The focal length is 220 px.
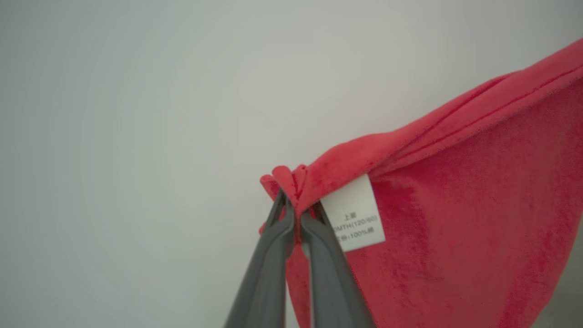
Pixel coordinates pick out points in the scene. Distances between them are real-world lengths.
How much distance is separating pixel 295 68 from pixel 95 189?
26.6 cm

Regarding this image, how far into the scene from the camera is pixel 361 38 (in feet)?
0.767

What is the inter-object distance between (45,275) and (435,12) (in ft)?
1.817

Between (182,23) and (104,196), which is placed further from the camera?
(104,196)

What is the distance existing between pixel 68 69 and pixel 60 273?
243mm

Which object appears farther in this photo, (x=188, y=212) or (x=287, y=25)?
(x=188, y=212)

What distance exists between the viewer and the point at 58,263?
25.8 cm

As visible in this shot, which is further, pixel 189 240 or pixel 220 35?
pixel 189 240

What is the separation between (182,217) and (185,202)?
20 millimetres

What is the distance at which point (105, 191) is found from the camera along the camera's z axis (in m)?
0.251

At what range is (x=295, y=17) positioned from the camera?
0.753ft

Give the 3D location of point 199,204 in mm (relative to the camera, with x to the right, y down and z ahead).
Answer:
(-112, 37, 268)

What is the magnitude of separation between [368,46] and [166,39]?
0.215m

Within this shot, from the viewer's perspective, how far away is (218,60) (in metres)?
0.238

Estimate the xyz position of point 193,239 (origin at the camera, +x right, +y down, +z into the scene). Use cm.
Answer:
(-12.3, 8.2, 27.6)

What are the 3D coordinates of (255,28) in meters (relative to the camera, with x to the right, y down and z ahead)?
(-0.038, -0.153, 0.231)

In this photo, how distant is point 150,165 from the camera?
253 mm

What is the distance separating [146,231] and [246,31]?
25.6 cm

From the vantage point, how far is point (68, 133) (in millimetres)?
237

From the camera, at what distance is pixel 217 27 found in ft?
0.756

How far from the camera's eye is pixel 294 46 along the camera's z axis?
235 mm
